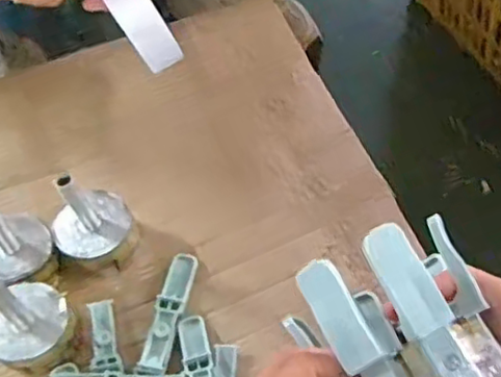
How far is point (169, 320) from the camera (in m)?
0.527
